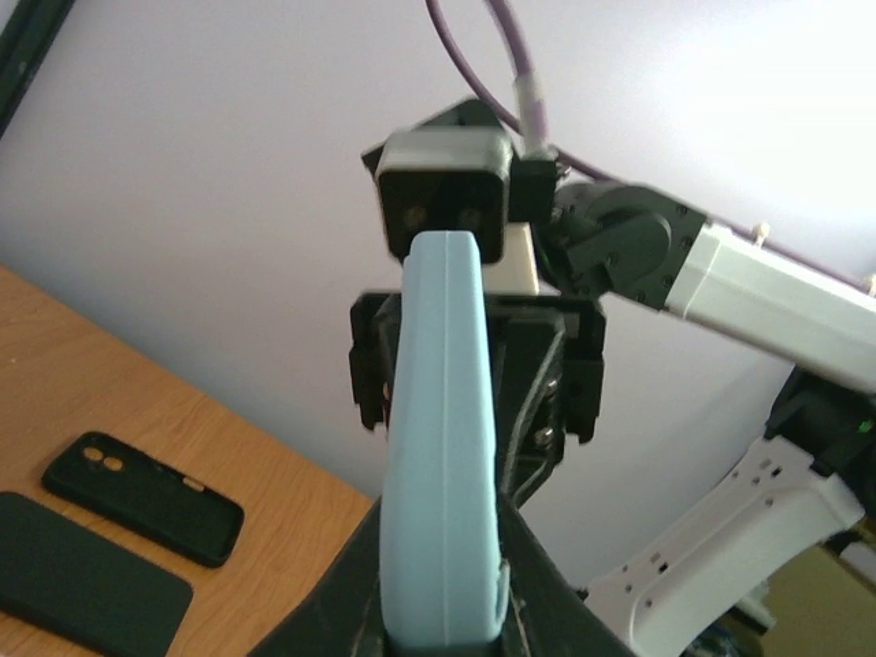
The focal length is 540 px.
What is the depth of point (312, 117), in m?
0.615
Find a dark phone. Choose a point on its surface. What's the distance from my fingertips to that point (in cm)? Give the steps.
Where the fingertips would meet: pixel (441, 526), depth: about 9.5 cm
Dark phone: pixel (69, 581), depth: about 33.3 cm
Forward = object depth - fingertip depth = 33.3 - 9.5 = 23.8 cm
Right of the fingertips: about -23.1 cm
Down from the fingertips: about 12.3 cm
Straight-line distance = sqrt(forward^2 + right^2 + down^2) = sqrt(23.8^2 + (-23.1)^2 + 12.3^2) = 35.4 cm
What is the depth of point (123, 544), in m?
0.387
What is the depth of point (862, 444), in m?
0.348
